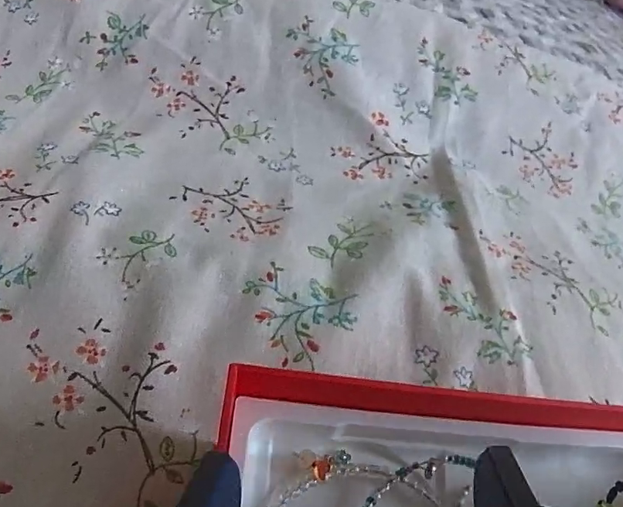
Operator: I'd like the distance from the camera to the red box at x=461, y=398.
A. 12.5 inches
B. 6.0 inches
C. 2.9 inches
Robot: B. 6.0 inches
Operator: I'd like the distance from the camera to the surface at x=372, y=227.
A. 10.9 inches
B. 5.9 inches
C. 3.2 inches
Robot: A. 10.9 inches
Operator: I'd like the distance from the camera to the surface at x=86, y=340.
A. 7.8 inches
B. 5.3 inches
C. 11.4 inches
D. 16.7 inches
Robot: A. 7.8 inches
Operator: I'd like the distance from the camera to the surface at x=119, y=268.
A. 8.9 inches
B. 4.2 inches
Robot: A. 8.9 inches
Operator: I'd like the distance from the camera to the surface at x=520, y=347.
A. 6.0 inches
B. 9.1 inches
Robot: B. 9.1 inches
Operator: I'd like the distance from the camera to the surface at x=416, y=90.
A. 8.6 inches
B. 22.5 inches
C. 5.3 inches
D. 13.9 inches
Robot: D. 13.9 inches
